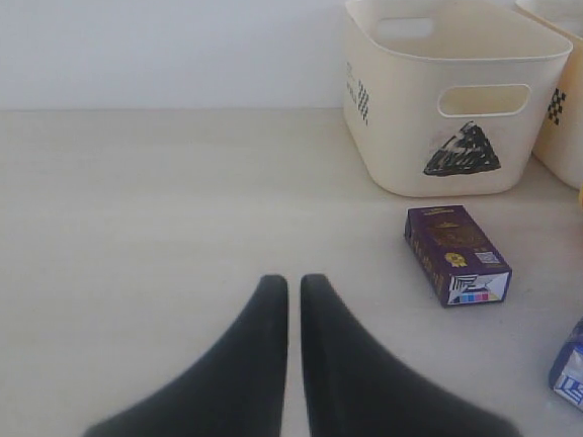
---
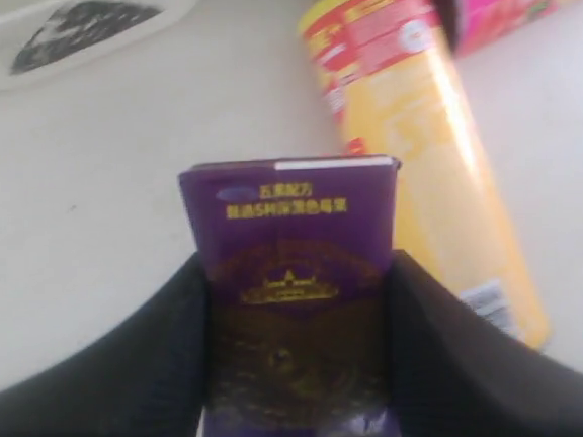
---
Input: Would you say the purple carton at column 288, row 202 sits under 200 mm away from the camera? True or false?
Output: True.
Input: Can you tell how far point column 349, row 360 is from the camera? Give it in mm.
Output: 110 mm.
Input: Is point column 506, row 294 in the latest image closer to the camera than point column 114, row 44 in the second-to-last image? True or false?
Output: True.
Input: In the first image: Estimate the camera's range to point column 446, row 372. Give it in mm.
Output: 328 mm.
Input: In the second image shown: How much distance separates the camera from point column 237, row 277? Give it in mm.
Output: 107 mm.
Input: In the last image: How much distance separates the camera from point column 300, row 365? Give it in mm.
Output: 110 mm.
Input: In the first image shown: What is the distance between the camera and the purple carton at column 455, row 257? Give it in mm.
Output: 368 mm.
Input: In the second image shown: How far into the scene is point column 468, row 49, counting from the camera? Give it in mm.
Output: 283 mm.
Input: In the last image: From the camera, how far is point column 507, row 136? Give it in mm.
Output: 332 mm.
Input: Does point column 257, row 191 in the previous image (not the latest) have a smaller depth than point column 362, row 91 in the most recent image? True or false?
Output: False.
